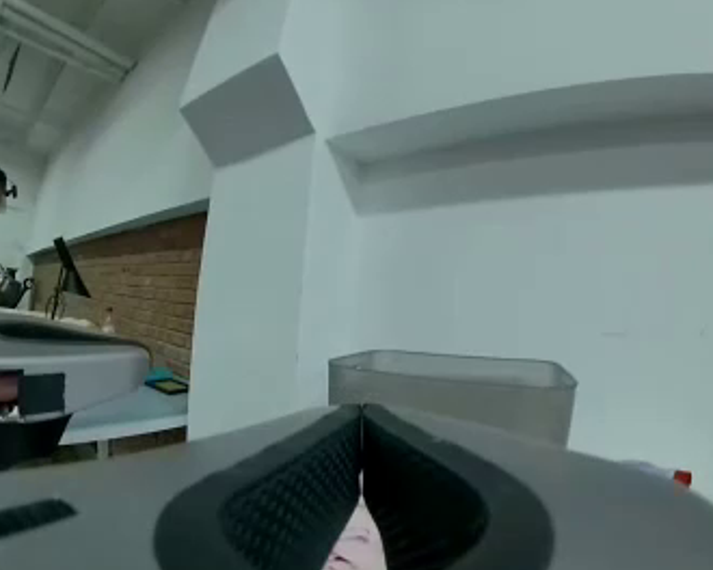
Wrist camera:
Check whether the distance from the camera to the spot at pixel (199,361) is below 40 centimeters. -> Nope
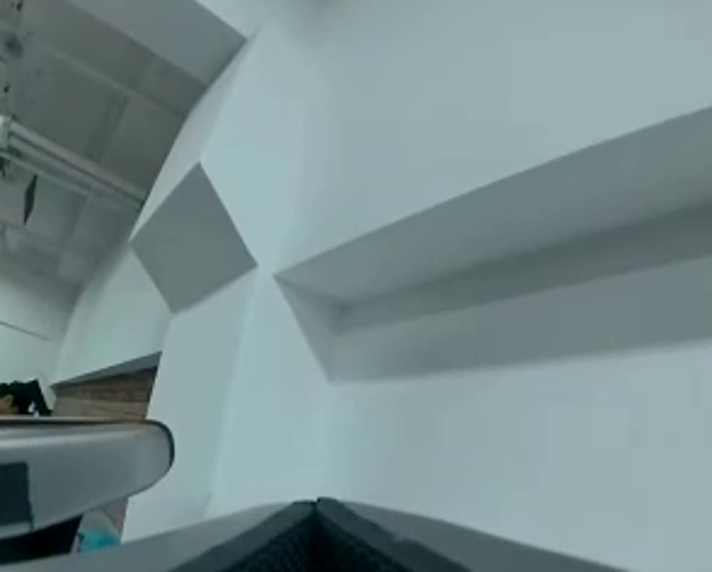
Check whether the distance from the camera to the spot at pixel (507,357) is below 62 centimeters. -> Yep
